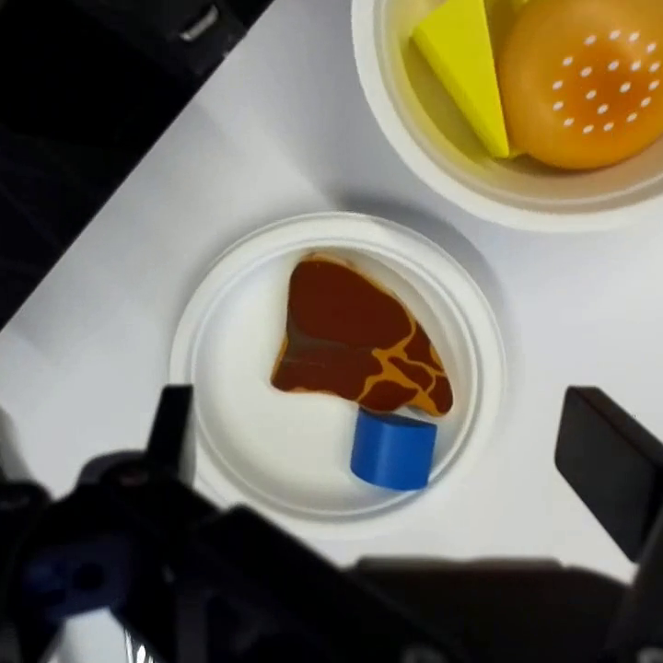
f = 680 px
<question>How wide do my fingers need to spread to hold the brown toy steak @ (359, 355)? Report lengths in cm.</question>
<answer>6.4 cm</answer>
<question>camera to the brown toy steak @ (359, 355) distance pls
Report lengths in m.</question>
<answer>0.289 m</answer>
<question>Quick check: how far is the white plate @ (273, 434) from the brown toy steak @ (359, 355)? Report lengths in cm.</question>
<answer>5.8 cm</answer>
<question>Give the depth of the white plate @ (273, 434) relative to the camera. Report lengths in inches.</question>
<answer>12.4 in</answer>
